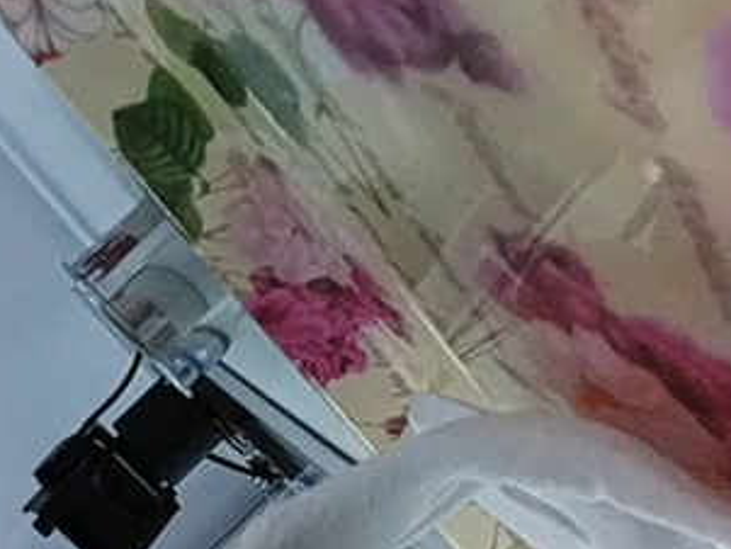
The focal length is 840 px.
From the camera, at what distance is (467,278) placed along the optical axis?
0.322 feet

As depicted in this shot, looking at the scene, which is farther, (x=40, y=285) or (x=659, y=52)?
(x=40, y=285)

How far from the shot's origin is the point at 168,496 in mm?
528

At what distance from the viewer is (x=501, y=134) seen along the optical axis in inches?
2.69

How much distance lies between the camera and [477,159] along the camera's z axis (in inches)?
2.94

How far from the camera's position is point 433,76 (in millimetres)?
69

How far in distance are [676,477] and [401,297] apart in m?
0.052

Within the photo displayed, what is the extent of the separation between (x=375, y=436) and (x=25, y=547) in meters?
0.400

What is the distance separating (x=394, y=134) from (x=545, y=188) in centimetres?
2.0

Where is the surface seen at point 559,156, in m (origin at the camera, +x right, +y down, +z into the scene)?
(0.015, -0.009, 0.064)

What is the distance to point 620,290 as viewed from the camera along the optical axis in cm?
7.3

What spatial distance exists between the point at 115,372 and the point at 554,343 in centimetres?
67.9

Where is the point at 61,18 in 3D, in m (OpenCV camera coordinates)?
(-0.050, -0.043, 0.129)

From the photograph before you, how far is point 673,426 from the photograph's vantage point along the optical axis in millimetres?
84

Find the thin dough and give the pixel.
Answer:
(654, 528)

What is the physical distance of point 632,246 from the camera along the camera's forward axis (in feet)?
0.217

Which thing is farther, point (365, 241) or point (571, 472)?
point (365, 241)

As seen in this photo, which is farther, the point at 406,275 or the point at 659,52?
the point at 406,275
